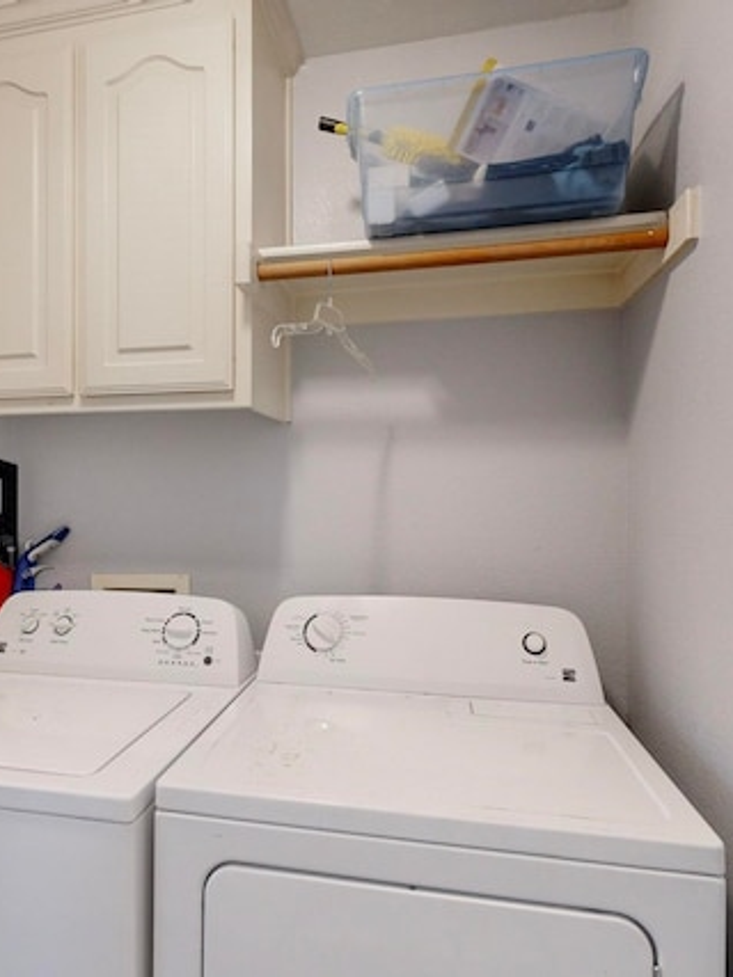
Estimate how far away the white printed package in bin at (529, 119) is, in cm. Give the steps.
Edge pixels: (458, 126), (608, 126)
Real size: about 26.3 cm
Apparent size = 608 - 458 = 150 px
Focal length: about 620 px
Depth = focal length * real size / apparent size = 620 * 26.3 / 150 = 108.7 cm
